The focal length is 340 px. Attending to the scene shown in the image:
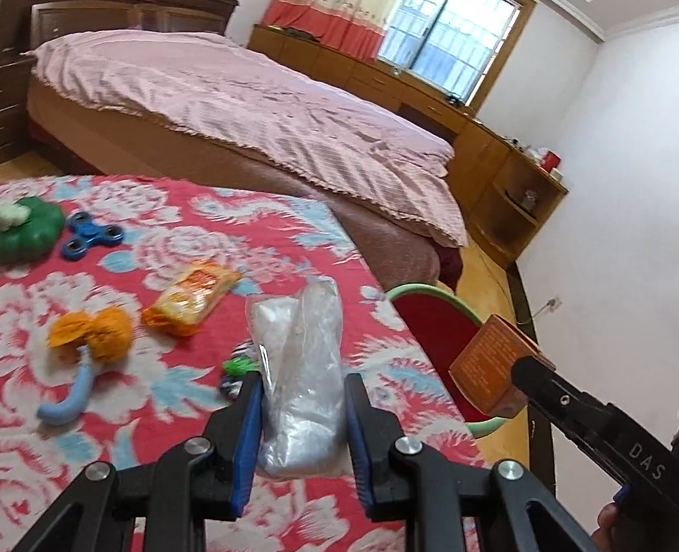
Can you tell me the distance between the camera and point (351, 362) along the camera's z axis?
31.6cm

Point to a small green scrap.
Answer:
(240, 366)

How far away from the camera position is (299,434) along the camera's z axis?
0.093 metres

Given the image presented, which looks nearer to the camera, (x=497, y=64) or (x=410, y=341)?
(x=410, y=341)

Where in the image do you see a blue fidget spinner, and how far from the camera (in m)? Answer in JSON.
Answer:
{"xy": [91, 242], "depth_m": 0.272}

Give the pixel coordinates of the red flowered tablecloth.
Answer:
(9, 482)

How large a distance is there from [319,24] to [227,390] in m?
3.544

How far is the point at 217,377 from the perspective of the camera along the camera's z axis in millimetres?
243

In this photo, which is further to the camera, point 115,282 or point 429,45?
point 429,45

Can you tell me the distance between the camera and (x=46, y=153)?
1.039 meters

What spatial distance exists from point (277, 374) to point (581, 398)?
0.142 metres

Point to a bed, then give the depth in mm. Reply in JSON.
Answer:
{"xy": [257, 112], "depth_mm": 946}

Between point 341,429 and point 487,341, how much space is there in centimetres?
12.7

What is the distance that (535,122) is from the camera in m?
2.676

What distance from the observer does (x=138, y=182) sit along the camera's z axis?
383 millimetres

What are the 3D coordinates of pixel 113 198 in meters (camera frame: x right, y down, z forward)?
(-0.271, -0.100, 0.340)

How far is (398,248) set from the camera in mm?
854

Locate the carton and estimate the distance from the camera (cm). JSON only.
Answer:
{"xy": [489, 366], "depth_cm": 18.3}

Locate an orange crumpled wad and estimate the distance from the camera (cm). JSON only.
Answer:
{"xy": [94, 336], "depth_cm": 18.8}

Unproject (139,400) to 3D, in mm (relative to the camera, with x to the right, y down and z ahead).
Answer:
(-140, 87, 198)

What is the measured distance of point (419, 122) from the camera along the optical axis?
9.230 feet

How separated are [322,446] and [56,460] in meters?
0.189

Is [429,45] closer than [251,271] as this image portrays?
No
